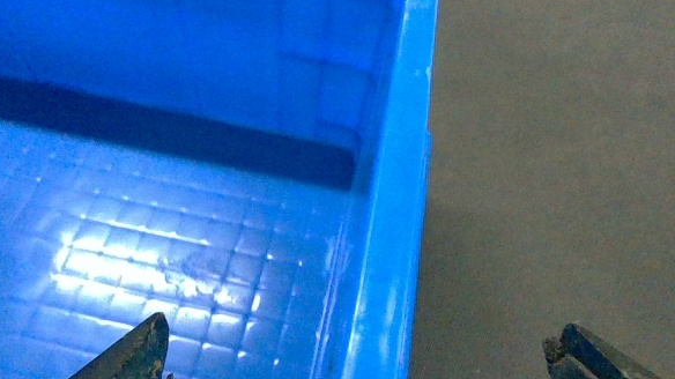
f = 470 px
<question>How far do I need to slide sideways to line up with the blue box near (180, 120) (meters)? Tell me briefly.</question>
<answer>0.114 meters left, more or less.</answer>
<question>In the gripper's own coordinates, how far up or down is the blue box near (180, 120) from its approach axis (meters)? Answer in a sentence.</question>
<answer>The gripper should go 0.042 meters down.</answer>
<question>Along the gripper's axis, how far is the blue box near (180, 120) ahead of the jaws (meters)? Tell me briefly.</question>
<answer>Approx. 0.271 meters.</answer>
